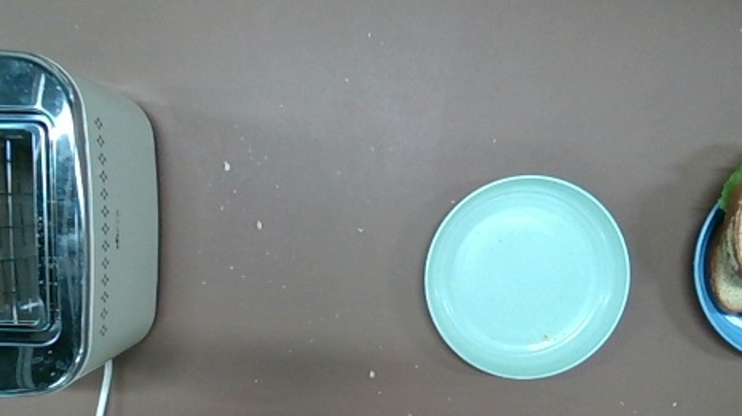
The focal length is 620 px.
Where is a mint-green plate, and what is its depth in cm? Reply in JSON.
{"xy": [528, 260], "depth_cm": 61.1}
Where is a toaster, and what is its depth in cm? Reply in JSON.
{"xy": [15, 192], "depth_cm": 45.9}
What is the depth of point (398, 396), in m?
0.63
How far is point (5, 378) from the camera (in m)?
0.45
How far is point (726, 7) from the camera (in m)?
0.59
